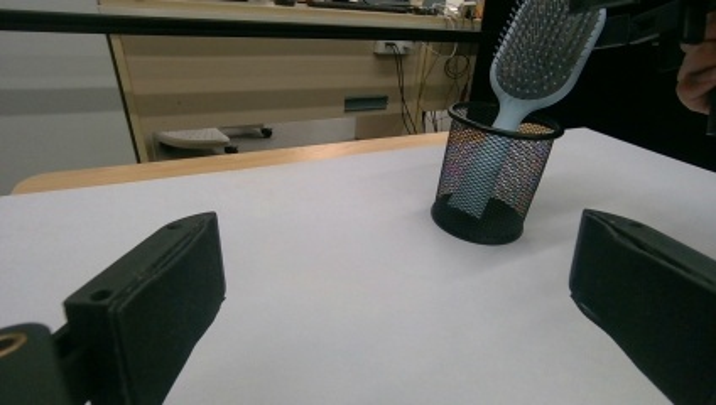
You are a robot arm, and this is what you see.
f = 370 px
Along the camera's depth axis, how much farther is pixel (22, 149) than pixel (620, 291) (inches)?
40.0 inches

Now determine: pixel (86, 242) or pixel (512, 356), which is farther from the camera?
Pixel (86, 242)

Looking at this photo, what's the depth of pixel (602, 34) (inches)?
12.3 inches

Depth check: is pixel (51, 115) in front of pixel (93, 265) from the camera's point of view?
No

